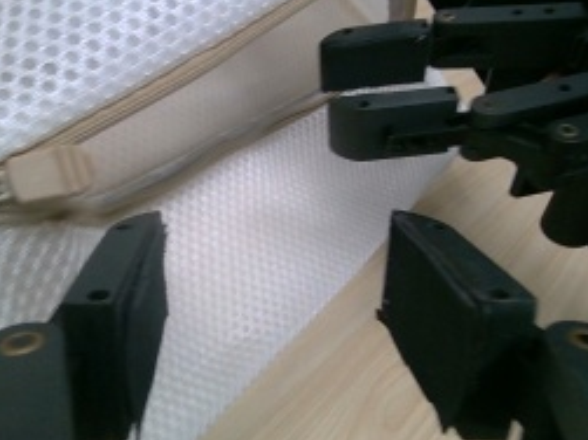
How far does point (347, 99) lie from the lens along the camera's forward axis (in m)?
0.18

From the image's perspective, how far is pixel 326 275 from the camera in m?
0.21

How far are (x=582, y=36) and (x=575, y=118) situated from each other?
48mm

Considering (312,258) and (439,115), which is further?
(312,258)

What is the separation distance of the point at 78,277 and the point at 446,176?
261 millimetres

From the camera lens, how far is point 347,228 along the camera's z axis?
0.746ft

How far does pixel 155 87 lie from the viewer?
0.12 m

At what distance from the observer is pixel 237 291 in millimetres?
174

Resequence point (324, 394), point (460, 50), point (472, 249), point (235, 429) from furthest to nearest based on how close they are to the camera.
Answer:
point (460, 50), point (324, 394), point (235, 429), point (472, 249)

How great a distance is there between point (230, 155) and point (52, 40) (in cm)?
9.5

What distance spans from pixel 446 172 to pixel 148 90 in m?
0.23

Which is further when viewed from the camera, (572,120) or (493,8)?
(493,8)

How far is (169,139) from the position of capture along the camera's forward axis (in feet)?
0.59

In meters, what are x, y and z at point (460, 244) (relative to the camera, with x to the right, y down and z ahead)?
(0.028, 0.004, 0.092)

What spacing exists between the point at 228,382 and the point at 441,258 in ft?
0.31

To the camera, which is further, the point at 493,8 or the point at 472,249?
the point at 493,8

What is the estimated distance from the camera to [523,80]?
219 millimetres

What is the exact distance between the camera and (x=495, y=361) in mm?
74

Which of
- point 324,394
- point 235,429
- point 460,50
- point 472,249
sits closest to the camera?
point 472,249

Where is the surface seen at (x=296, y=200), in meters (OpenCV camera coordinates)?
(0.000, -0.008, 0.213)

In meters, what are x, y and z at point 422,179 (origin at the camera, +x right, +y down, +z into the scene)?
(0.068, -0.022, 0.286)

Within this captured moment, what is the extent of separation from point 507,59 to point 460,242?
14.5 cm

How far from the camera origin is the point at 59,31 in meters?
0.11
